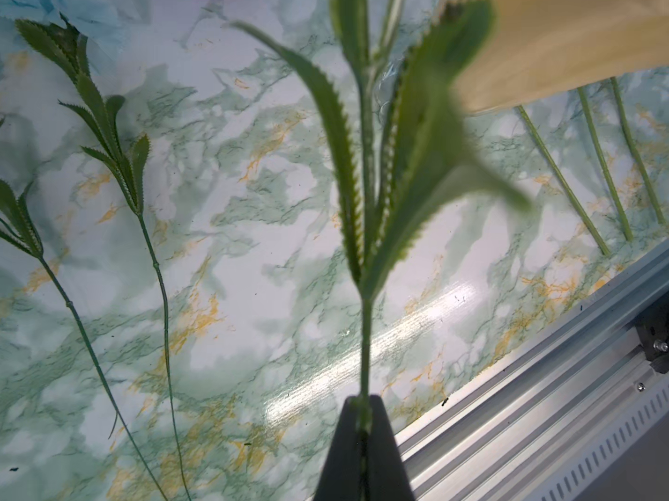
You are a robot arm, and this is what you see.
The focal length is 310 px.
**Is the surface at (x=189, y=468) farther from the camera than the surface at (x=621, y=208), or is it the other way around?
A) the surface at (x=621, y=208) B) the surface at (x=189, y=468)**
A) the surface at (x=621, y=208)

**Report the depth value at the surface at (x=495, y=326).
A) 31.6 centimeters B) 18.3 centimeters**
A) 31.6 centimeters

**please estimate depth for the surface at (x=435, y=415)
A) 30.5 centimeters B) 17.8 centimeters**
A) 30.5 centimeters

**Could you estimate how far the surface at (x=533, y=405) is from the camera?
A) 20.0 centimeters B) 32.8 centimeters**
B) 32.8 centimeters

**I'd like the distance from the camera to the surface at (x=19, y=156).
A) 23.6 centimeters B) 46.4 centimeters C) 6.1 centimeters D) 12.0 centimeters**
A) 23.6 centimeters

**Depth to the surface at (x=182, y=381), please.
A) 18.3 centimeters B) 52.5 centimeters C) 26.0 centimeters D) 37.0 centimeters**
C) 26.0 centimeters

